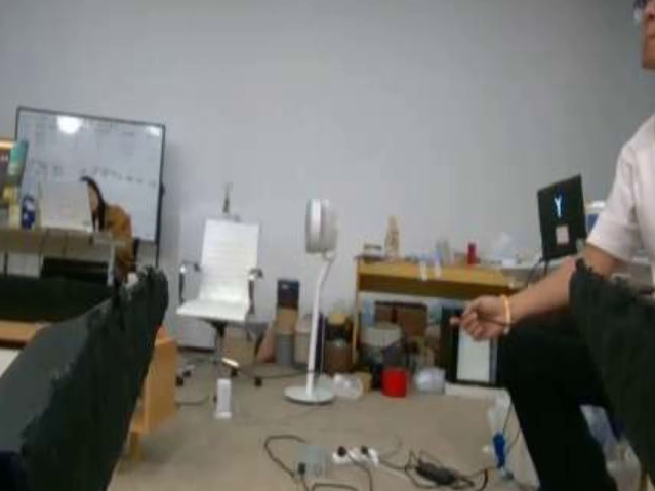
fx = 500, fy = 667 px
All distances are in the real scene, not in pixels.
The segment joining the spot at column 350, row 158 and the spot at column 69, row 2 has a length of 10.2 ft.
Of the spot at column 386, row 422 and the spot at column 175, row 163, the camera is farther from the spot at column 175, row 163.
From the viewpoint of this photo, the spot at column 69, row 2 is 17.1 ft away.
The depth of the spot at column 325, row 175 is 16.9 ft.
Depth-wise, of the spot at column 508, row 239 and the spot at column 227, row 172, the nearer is the spot at column 508, row 239.
